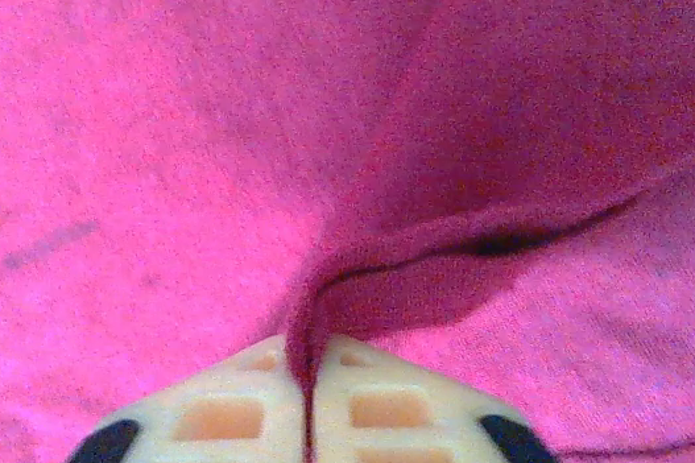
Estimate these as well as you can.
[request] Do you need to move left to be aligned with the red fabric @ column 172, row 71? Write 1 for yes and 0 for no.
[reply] 1
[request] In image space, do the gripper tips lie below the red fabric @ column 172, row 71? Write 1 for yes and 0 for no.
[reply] 1
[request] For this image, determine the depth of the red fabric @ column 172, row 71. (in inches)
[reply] around 5.2 inches
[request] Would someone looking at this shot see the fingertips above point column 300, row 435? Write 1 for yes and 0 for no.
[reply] 1
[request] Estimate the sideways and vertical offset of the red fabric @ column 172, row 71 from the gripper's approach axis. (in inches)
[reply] 1.3 inches to the left, 1.4 inches up
